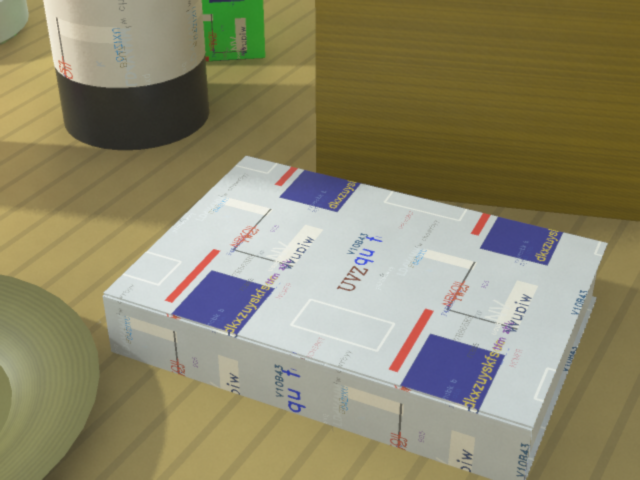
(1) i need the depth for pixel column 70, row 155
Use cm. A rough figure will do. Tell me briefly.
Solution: 58 centimetres or so.
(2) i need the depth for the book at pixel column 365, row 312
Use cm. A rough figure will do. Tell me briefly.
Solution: 41 centimetres or so.
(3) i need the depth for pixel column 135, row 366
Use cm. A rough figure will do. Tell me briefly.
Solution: 43 centimetres or so.
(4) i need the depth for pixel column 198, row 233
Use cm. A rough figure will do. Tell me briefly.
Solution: 46 centimetres or so.
